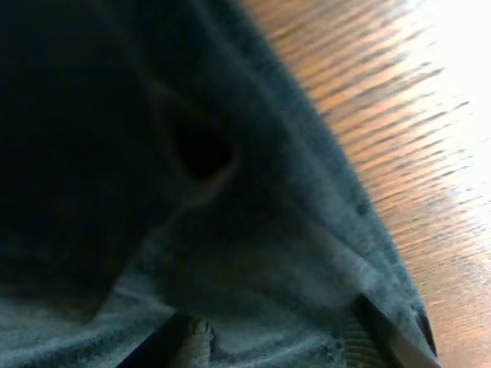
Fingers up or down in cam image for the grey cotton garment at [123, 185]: Up.
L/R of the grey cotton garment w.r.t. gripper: Left.
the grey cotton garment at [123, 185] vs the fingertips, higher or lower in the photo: Higher.
